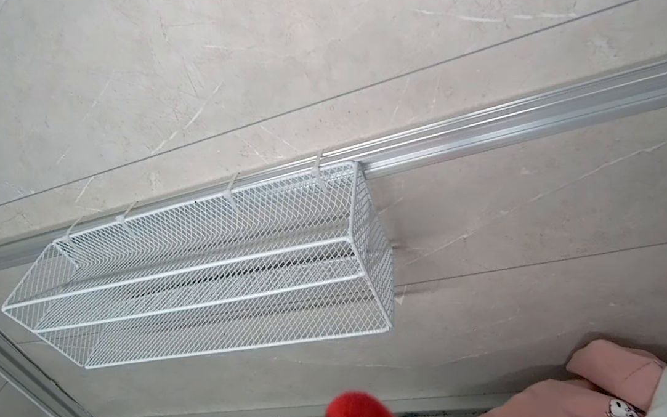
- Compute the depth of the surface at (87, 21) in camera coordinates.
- 15.8 in.
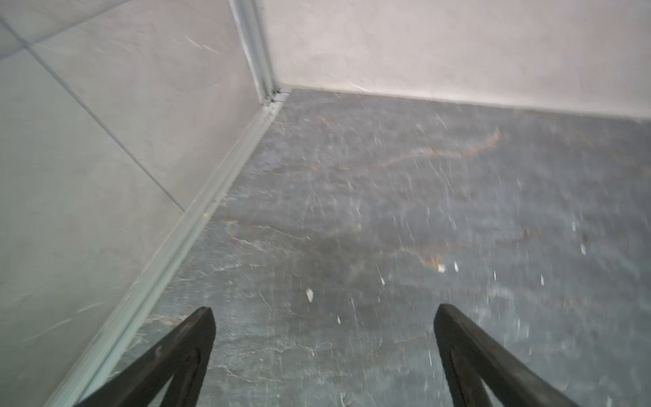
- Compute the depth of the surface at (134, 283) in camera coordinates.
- 11.4 in.
